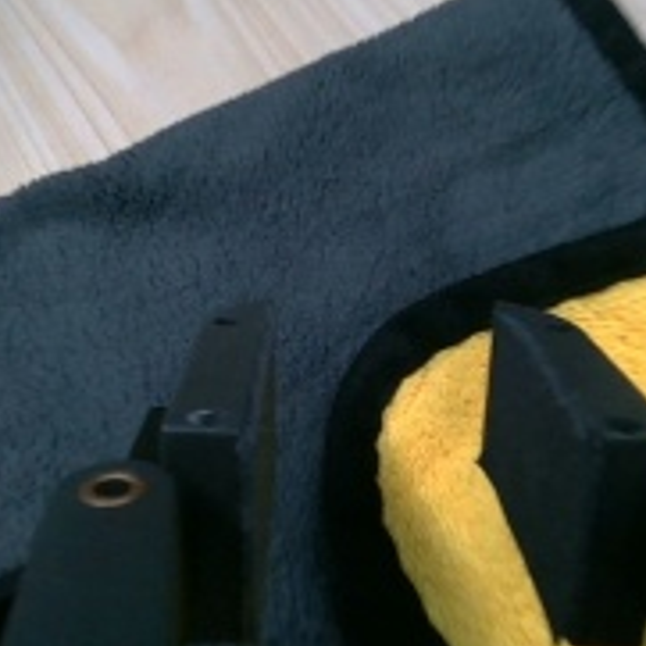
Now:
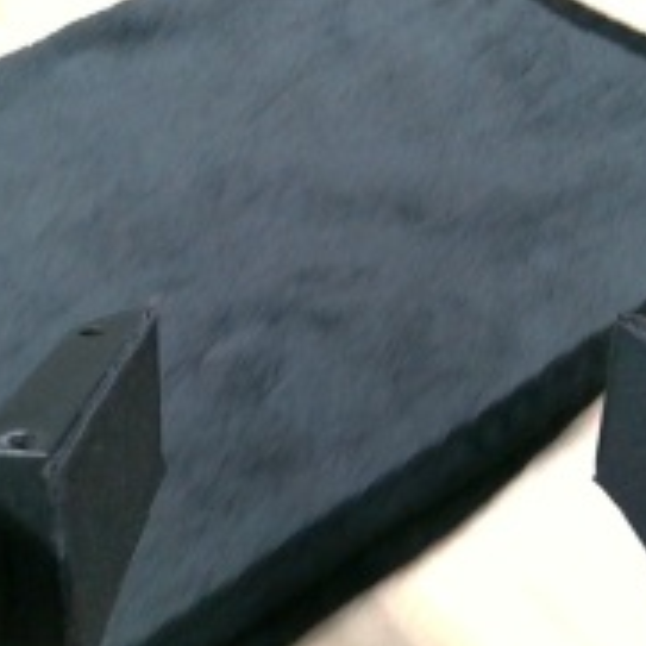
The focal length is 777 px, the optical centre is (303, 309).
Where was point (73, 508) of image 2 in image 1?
on the gripper
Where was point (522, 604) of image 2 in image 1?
out of view
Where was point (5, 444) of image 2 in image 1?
on the gripper
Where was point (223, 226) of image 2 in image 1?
hidden
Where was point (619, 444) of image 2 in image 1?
on the gripper
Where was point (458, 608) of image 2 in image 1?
out of view
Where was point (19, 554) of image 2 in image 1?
on the gripper
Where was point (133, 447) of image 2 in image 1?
on the gripper
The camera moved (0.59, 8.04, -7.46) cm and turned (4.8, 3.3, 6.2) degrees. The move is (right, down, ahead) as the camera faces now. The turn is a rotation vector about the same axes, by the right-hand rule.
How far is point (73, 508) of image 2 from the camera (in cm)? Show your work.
Same point in image 1: it moves with the camera, so can't triangulate
Depth ≈ 7.2 cm
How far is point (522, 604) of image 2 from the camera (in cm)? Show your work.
Same point in image 1: out of view, so can't triangulate
Depth ≈ 14.7 cm
